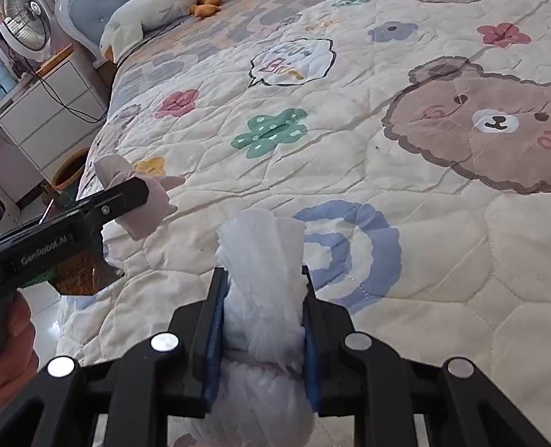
<question>Depth-wise, the spot at (375, 327) or the spot at (446, 42): which comes first?</question>
<answer>Closer: the spot at (375, 327)</answer>
<question>Camera-to-spot at (11, 286) range?</question>
<answer>12.3 centimetres or so.</answer>
<question>Along the viewing direction, how far away is the spot at (106, 22)?</question>
<answer>About 151.6 centimetres from the camera.</answer>
<question>How far is the spot at (77, 240) away from the spot at (11, 286)?</question>
<answer>It's about 4.4 centimetres.</answer>
